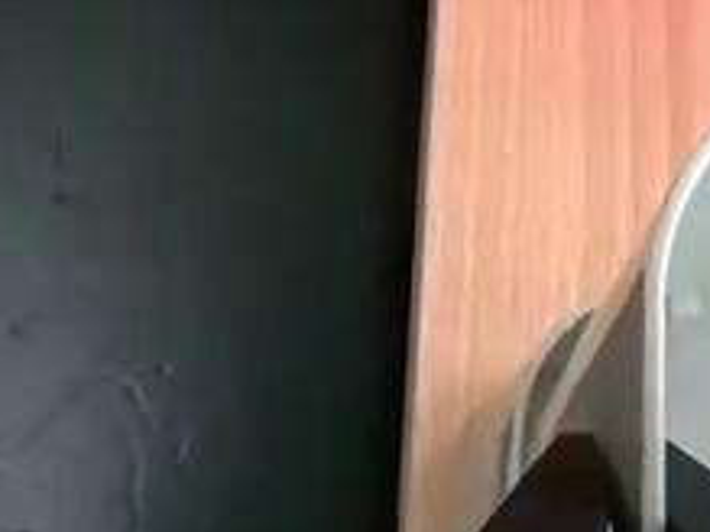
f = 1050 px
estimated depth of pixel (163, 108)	30.2 centimeters
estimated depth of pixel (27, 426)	28.0 centimeters
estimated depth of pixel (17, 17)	30.4 centimeters
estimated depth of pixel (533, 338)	25.6 centimeters
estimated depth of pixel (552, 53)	27.7 centimeters
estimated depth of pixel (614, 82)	27.7 centimeters
